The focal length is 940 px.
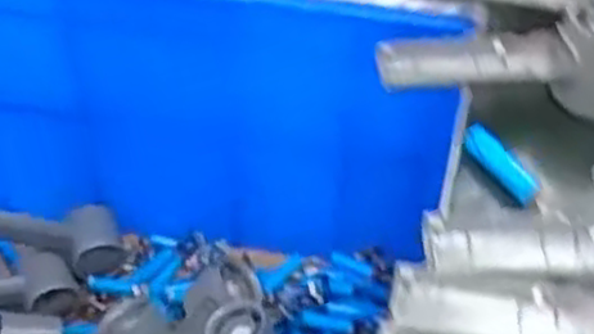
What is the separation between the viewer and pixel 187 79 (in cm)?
84.5

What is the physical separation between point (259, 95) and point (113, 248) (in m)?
0.211

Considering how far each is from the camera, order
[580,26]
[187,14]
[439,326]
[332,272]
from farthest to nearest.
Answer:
[332,272], [187,14], [580,26], [439,326]

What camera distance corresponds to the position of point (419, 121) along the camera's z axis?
89.4 centimetres

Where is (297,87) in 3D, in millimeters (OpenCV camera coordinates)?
(1, -72, 856)

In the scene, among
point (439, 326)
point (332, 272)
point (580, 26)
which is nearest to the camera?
point (439, 326)

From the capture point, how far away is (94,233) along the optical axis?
0.912m

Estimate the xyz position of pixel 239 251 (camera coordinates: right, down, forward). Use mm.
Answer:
(-56, 84, 933)

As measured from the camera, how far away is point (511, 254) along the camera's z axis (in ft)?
1.380

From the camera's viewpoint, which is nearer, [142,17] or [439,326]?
[439,326]

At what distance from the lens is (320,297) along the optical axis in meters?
0.880

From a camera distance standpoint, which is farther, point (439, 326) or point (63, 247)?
point (63, 247)

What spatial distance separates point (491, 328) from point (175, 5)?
461 millimetres

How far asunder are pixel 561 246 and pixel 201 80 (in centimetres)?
48.4

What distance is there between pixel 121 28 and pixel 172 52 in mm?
49

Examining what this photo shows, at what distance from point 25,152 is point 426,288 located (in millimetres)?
591

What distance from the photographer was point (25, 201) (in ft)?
3.122

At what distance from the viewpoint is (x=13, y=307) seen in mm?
882

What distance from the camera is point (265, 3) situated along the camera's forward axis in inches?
30.15

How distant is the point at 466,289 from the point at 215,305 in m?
0.460

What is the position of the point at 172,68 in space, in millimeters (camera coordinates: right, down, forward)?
(-108, -86, 833)

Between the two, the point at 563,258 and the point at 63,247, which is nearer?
the point at 563,258

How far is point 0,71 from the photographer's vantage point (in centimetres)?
83.7
